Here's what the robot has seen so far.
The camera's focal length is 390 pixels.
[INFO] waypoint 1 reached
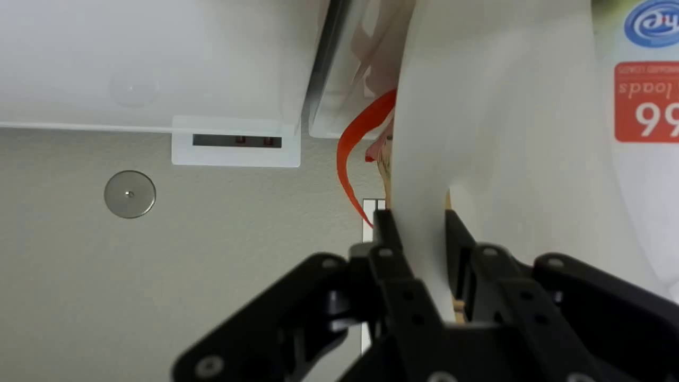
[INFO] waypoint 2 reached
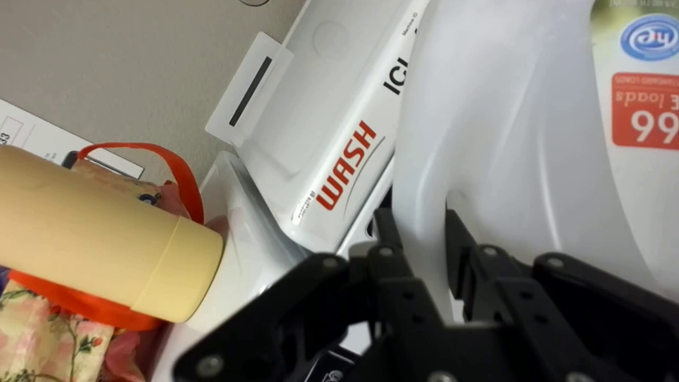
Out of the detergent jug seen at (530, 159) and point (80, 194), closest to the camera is the detergent jug seen at (530, 159).
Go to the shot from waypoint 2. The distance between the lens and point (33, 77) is 852 millimetres.
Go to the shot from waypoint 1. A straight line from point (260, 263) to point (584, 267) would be 838 millimetres long.
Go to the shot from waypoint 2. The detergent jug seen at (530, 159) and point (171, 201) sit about 456 millimetres from each other.
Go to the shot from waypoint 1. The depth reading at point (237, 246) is 890 millimetres.
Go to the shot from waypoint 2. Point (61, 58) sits 858 millimetres from the camera.
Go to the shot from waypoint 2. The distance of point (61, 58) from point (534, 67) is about 1015 millimetres.
